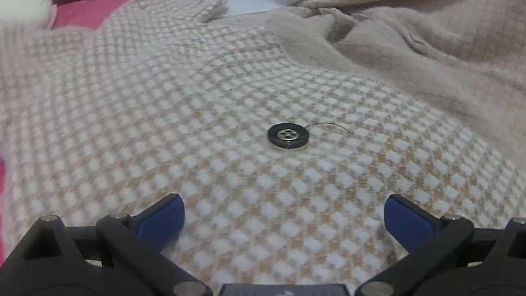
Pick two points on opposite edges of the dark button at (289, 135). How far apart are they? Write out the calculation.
Real size ≈ 2.5 cm
Endpoints: (267, 135), (309, 135)
Size in pixels = 309 - 267 = 42 px
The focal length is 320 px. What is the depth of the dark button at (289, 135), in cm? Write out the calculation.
Distance from the camera = focal length * real size / size in pixels = 320 * 2.5 / 42 = 19.0 cm
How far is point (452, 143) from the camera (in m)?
0.19
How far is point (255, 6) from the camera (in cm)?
43.3
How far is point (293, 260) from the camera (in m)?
0.13
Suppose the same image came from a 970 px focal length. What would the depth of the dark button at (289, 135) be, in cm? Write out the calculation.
Distance from the camera = focal length * real size / size in pixels = 970 * 2.5 / 42 = 57.7 cm
